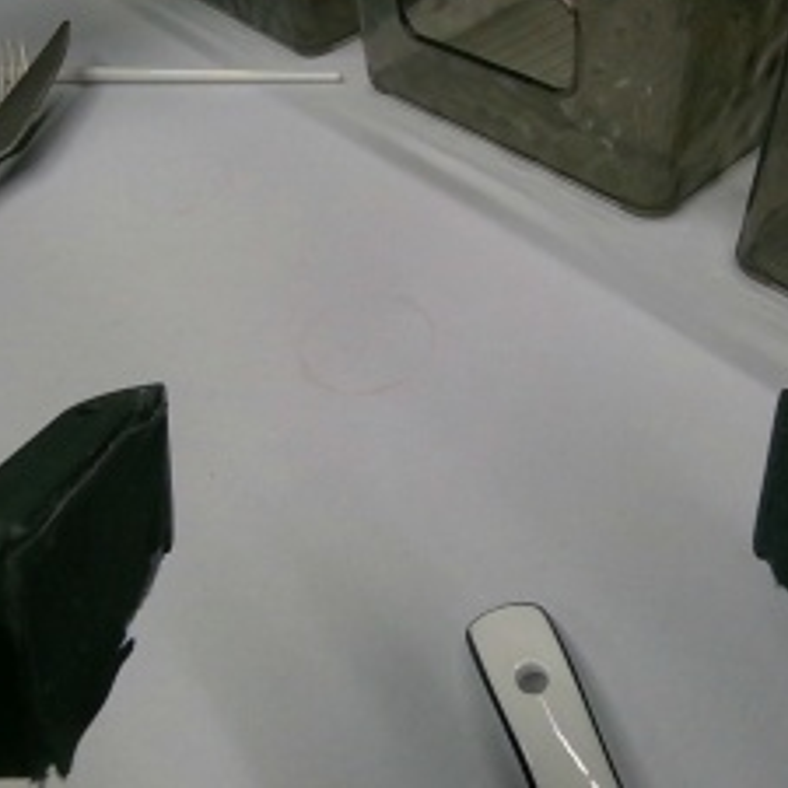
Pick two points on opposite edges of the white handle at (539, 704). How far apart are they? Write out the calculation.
Real size: about 1.5 cm
Edge pixels: (503, 721), (579, 686)
Size in pixels = sqrt((579 - 503)^2 + (721 - 686)^2) = 84 px
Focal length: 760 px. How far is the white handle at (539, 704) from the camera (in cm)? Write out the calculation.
Distance from the camera = focal length * real size / size in pixels = 760 * 1.5 / 84 = 13.6 cm
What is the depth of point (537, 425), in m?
0.192
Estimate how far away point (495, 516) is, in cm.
17.6
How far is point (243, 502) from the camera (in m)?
0.189
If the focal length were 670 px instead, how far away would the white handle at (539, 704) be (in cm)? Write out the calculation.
Distance from the camera = focal length * real size / size in pixels = 670 * 1.5 / 84 = 12.0 cm
